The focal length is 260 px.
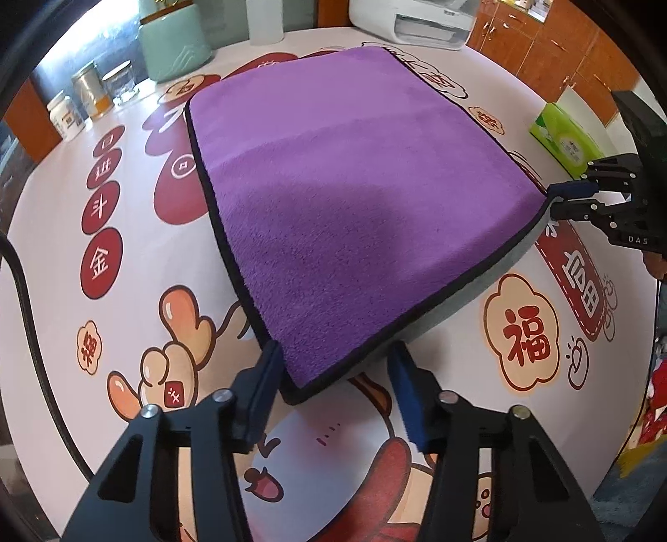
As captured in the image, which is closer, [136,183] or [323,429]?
[323,429]

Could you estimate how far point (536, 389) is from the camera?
0.421 ft

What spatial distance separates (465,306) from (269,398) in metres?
0.127

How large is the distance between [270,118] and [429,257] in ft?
0.580

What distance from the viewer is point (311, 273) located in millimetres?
144

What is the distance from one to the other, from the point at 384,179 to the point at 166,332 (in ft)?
0.580

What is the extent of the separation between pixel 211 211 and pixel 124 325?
100mm

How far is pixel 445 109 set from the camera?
0.219 m

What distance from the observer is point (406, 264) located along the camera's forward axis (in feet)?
0.491

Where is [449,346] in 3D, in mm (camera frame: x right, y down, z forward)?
(70, 38, 138)

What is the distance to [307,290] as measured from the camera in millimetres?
140

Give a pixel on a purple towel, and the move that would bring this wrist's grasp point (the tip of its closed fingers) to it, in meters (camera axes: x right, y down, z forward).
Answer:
[333,179], offset (0.002, -0.106, 0.037)

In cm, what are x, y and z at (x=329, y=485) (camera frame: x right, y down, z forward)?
(-0.1, 11.0, 10.8)

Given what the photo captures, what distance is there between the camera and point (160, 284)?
140 mm

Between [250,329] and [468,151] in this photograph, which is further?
[468,151]

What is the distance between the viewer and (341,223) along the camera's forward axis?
156 mm

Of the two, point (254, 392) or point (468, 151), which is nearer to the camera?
point (254, 392)

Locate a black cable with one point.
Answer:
(25, 292)

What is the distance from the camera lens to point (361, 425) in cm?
12.1
